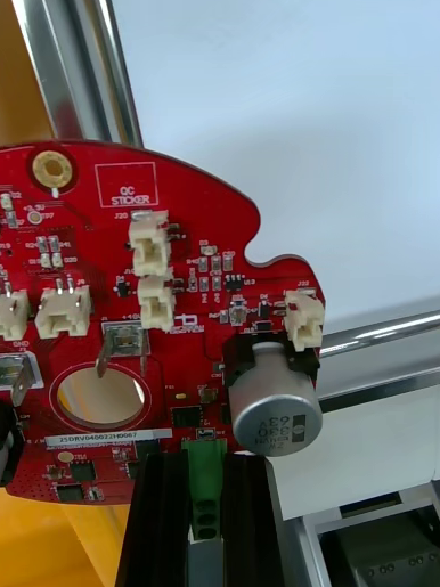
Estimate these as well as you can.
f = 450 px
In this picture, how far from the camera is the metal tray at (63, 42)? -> That's 14.5 centimeters.
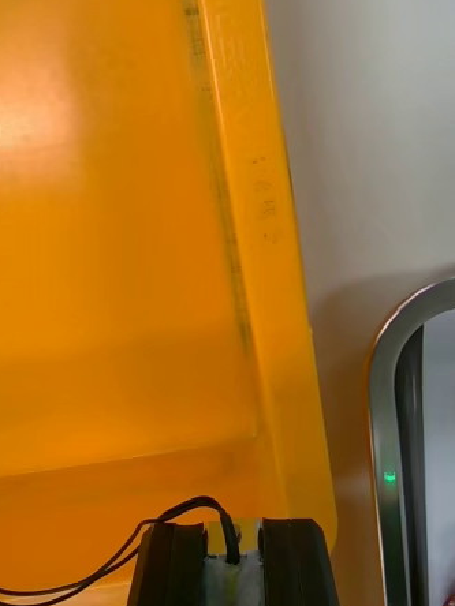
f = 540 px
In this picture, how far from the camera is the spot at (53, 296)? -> That's 21.7 centimeters.
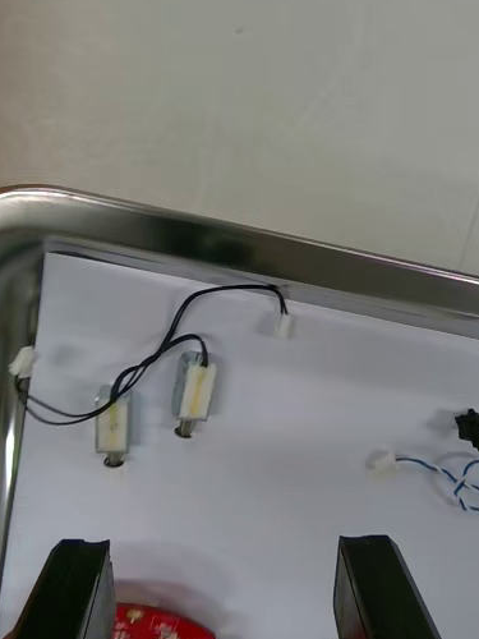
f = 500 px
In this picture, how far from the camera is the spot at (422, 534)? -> That's 20.4 centimeters.
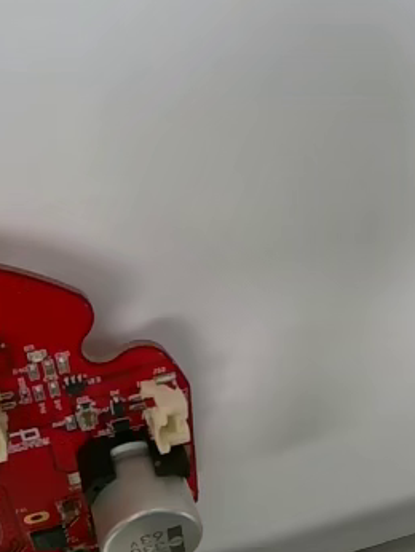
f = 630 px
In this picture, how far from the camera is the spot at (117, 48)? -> That's 8.8 centimeters.
